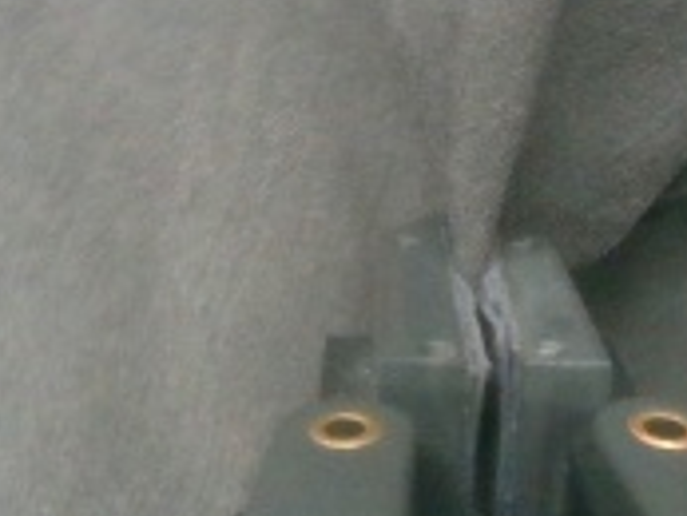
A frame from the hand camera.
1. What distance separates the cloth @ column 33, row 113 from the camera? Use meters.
0.148 meters.
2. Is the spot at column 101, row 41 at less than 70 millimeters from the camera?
No.
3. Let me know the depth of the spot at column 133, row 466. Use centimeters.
13.3 centimeters.
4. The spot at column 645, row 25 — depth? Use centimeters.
9.8 centimeters.
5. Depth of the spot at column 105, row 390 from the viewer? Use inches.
5.4 inches.
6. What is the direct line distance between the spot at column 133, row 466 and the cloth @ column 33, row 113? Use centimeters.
6.2 centimeters.
